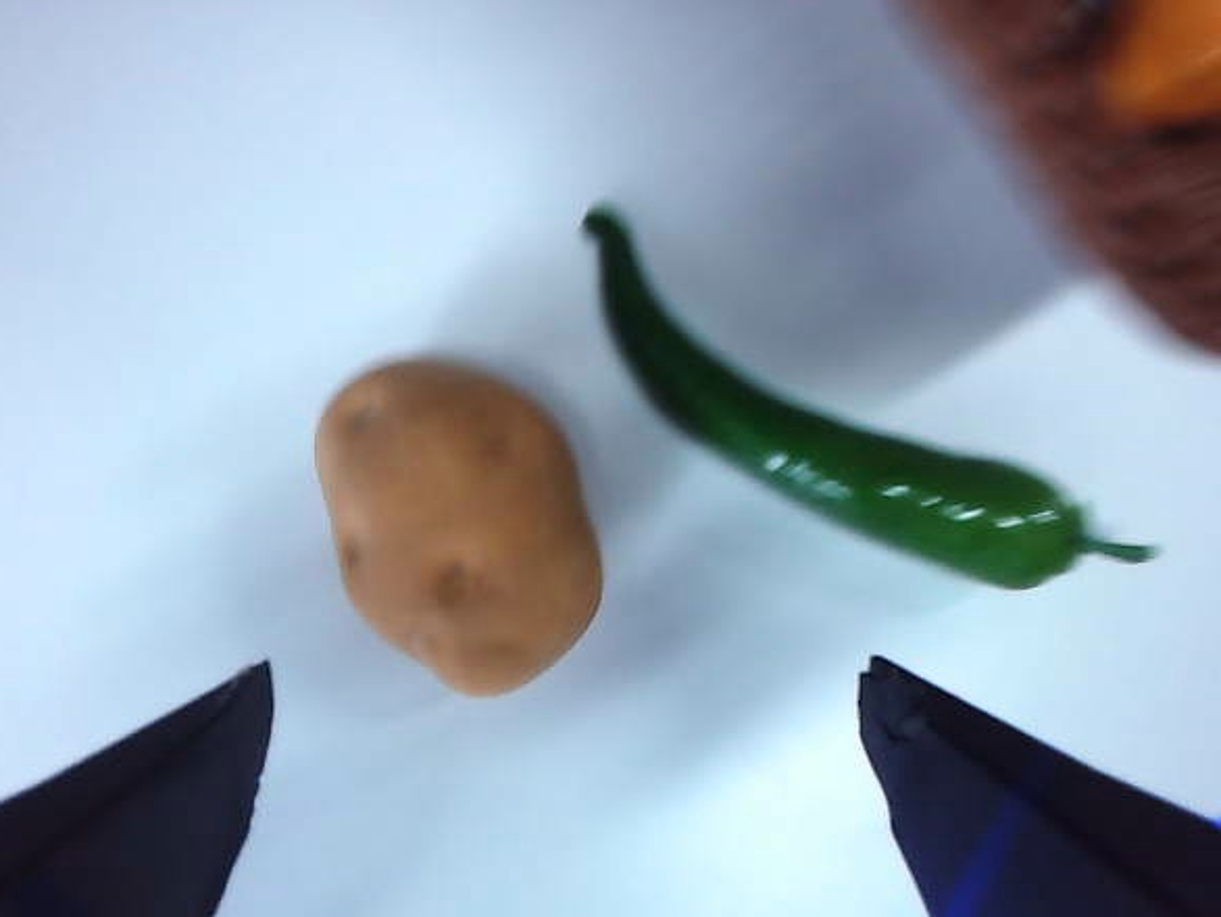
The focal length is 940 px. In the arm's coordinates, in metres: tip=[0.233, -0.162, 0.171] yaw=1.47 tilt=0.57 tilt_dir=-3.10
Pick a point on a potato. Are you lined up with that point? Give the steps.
Potato: pixel (467, 553)
Spot straight below the gripper: (617, 694)
Offset right in the picture ≈ -0.028 m
Offset up in the picture ≈ 0.030 m
Picture right, in the arm's axes = (cos(yaw), sin(yaw)) = (cos(1.47), sin(1.47)) = (0.101, 0.995)
Picture up, in the arm's axes = (-sin(yaw), cos(yaw)) = (-0.995, 0.101)
Move = offset right × picture right + offset up × picture up = -0.028 × (0.101, 0.995) + 0.030 × (-0.995, 0.101) = (-0.033, -0.025) m
Goal = tip + move = (0.233, -0.162) + (-0.033, -0.025) = (0.200, -0.187) m
Length of the move = √((-0.033)² + (-0.025)²) = 0.041 m
Lined up (within 0.02 m)? 0.041 ≥ 0.02, so no
